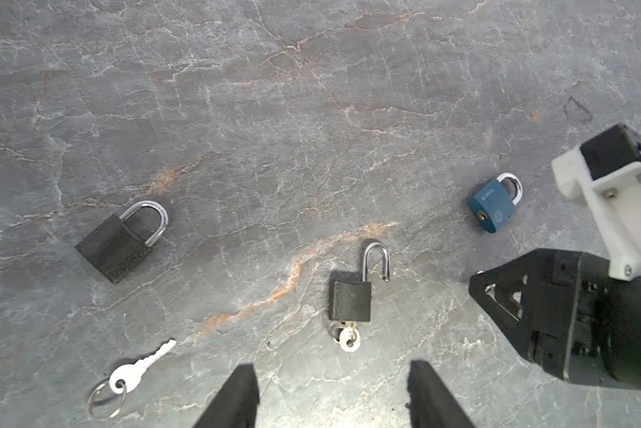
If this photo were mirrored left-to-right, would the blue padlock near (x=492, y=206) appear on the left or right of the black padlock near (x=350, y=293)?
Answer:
left
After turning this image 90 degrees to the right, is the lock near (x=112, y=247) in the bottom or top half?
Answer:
top
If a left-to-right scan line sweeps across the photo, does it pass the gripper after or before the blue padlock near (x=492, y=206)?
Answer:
before
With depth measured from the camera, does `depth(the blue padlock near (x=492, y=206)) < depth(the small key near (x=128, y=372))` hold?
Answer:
no
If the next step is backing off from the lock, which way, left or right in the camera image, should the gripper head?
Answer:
right
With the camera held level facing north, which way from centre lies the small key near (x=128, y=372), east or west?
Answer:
west
